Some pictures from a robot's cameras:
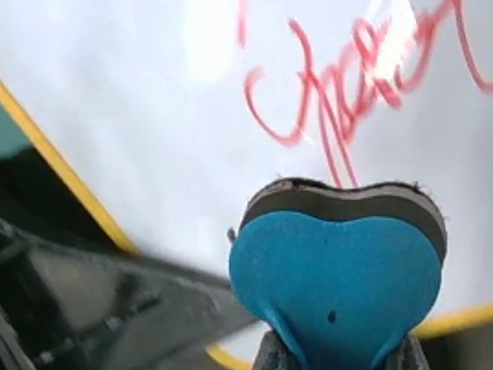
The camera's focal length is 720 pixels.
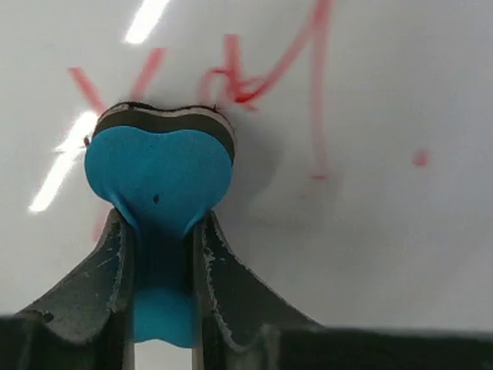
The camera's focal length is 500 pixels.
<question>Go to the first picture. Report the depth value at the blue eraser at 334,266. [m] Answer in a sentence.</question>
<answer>The blue eraser at 334,266 has a depth from the camera of 0.120m.</answer>
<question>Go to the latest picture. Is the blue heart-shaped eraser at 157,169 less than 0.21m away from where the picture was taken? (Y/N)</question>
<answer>Y</answer>
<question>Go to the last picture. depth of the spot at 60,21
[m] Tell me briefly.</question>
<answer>The spot at 60,21 sits 0.126m from the camera.</answer>
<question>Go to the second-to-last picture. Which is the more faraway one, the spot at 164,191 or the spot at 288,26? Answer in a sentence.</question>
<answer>Depth comparison of the spot at 164,191 and the spot at 288,26: the farther is the spot at 164,191.</answer>
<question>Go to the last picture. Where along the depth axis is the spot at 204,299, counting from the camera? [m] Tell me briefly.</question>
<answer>The spot at 204,299 sits 0.091m from the camera.</answer>
